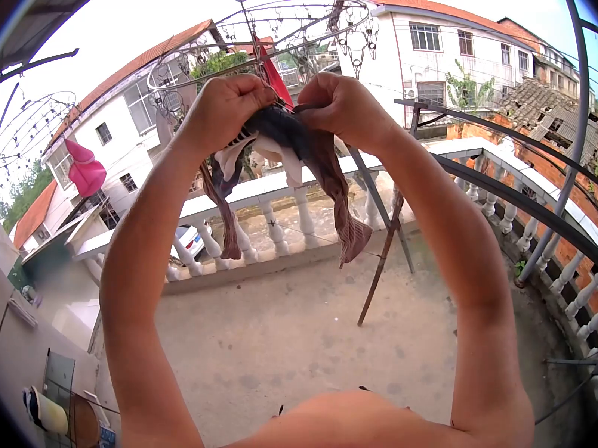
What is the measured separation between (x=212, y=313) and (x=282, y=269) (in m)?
0.695

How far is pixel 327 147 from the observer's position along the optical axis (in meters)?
0.254

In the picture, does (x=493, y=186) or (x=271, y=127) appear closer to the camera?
(x=271, y=127)

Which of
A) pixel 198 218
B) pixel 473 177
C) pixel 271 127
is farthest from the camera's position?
pixel 198 218

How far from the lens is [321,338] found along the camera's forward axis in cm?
140.7

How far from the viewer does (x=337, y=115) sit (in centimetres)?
20.8

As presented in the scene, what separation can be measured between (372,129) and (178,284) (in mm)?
2050

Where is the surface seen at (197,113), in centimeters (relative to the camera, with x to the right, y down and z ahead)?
(-9.7, -10.5, 18.5)

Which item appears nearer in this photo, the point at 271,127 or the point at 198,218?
the point at 271,127

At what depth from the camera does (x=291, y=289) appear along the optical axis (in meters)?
1.778

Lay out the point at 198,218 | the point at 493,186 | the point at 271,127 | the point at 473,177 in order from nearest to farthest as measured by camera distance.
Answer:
the point at 271,127, the point at 493,186, the point at 473,177, the point at 198,218

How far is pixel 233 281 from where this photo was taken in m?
1.857

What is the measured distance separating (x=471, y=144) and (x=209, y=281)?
2.532m

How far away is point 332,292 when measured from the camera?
164.7cm

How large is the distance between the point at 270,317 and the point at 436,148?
5.931ft

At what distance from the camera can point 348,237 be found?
340 mm

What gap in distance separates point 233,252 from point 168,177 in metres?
0.240

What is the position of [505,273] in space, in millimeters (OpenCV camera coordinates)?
(226, 55, 172)

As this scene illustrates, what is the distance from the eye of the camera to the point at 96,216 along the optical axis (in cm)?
162.8

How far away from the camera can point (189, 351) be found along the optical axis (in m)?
1.378

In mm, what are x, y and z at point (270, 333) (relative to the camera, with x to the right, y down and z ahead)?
(-206, 777, 1500)

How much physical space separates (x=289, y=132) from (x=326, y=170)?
81 millimetres
